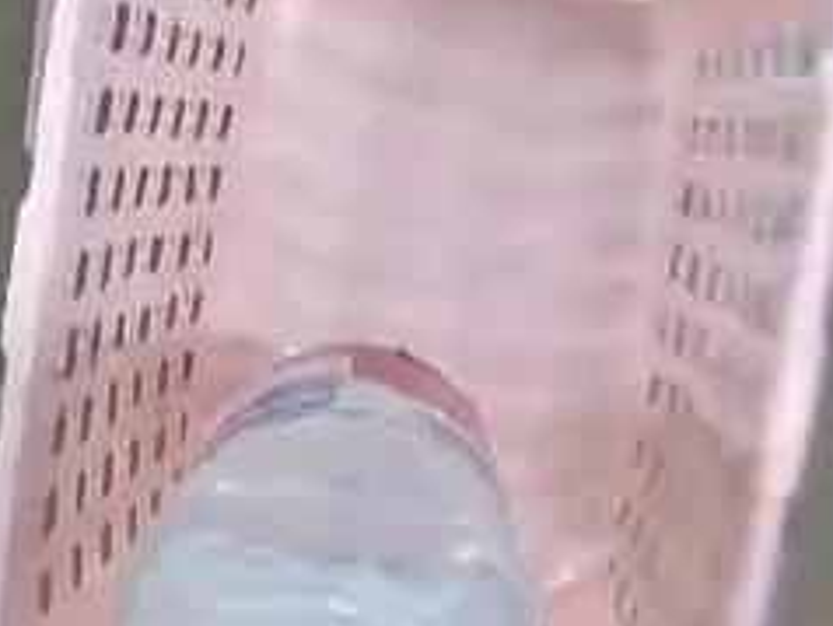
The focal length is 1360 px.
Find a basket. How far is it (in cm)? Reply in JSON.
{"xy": [460, 26], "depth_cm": 47.3}
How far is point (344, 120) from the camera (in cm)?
47.9
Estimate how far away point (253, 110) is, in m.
0.477
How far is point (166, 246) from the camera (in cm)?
42.0
